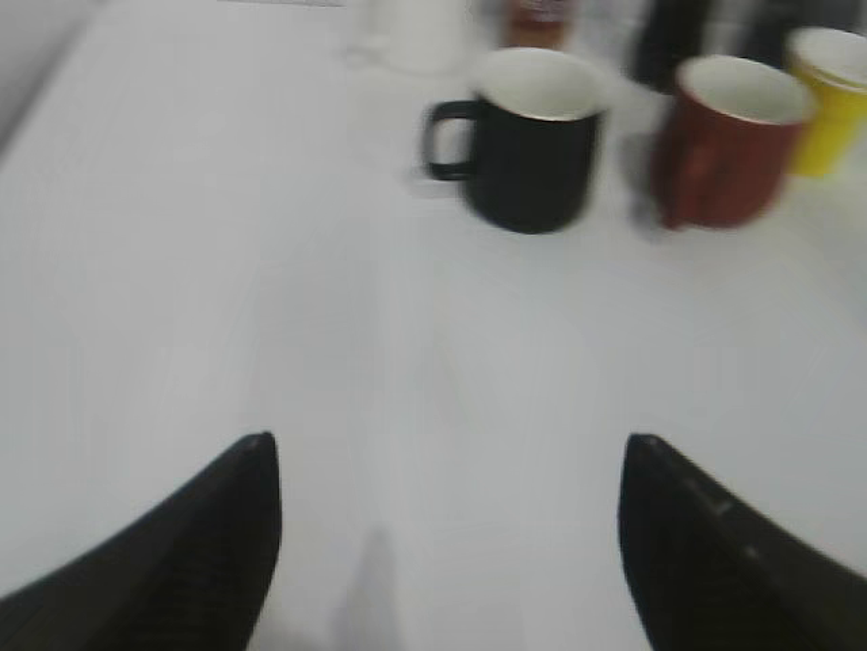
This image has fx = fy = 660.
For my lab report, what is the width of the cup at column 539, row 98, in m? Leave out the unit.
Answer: 0.108
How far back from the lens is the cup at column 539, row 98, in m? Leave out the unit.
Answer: 0.437
